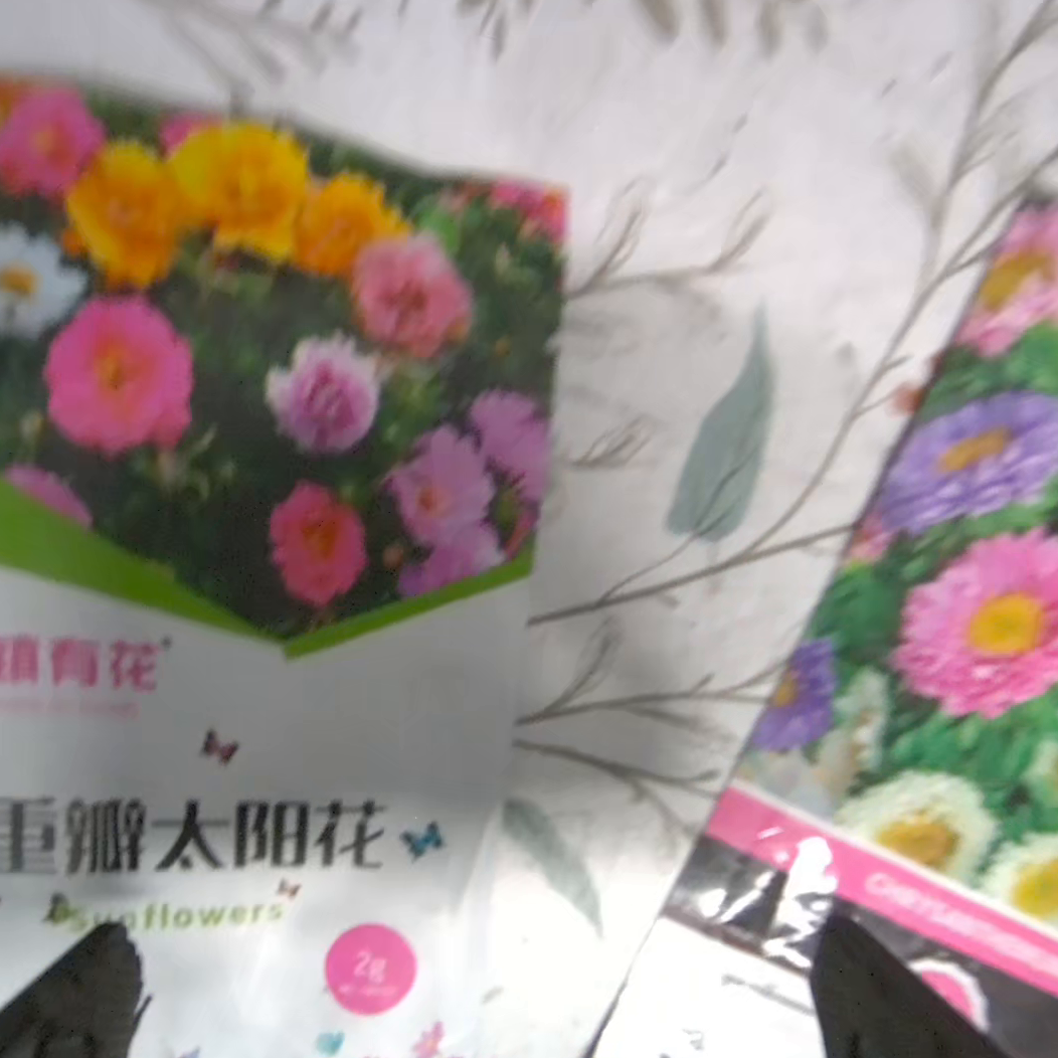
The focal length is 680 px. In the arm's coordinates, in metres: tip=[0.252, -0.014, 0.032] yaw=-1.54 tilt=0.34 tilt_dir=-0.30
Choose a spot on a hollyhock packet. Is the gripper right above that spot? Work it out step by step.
Hollyhock packet: pixel (205, 333)
Where the gripper would land: (449, 869)
Gap right in the image ≈ -0.035 m
Gap up in the image ≈ 0.082 m
Image right, in the arm's axes = (cos(yaw), sin(yaw)) = (cos(-1.54), sin(-1.54)) = (0.031, -1.000)
Image up, in the arm's axes = (-sin(yaw), cos(yaw)) = (1.000, 0.031)
Move = gap right · image right + gap up · image up = -0.035 · (0.031, -1.000) + 0.082 · (1.000, 0.031) = (0.081, 0.038) m
Target = tip + move = (0.252, -0.014) + (0.081, 0.038) = (0.333, 0.024) m
Distance to move = √(0.081² + 0.038²) = 0.089 m
Lined up (within 0.02 m)? 0.089 ≥ 0.02, so no
